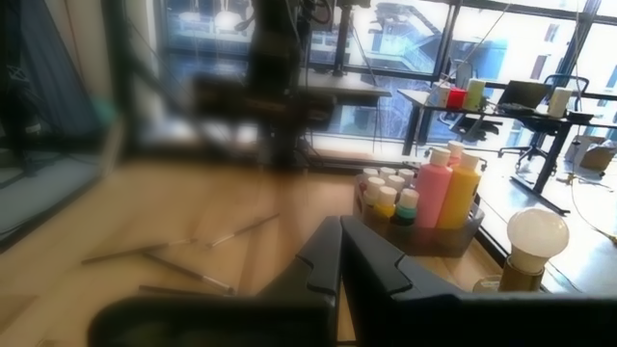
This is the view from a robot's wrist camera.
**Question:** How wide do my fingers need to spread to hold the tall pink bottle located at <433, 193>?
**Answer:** 4.7 centimetres.

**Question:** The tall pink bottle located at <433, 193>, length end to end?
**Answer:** 12.8 centimetres.

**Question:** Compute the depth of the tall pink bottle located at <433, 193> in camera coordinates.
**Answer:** 48.7 centimetres.

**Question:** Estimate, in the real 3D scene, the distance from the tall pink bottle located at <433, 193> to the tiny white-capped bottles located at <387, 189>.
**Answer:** 7.2 centimetres.

